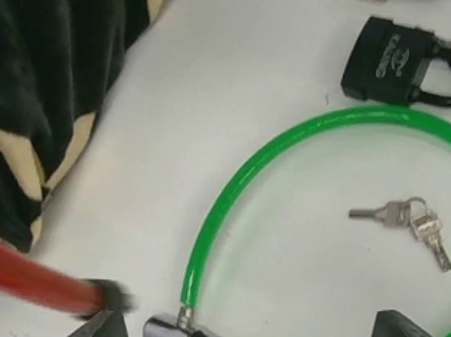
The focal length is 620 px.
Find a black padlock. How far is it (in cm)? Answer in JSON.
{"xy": [394, 54], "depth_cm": 41.5}
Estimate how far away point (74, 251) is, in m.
0.503
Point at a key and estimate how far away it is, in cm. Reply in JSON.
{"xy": [424, 223], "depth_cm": 39.8}
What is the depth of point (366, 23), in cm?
42.9
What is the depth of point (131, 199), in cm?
49.5
